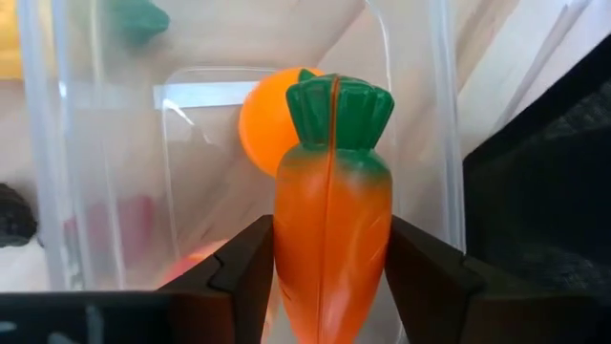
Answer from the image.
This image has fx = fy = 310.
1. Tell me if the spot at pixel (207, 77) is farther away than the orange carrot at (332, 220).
yes
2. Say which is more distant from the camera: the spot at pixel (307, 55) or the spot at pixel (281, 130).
spot at pixel (307, 55)
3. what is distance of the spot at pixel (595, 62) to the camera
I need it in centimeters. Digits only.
13.4
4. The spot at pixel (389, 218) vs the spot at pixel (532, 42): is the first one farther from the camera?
no
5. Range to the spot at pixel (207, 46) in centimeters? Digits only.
16.6
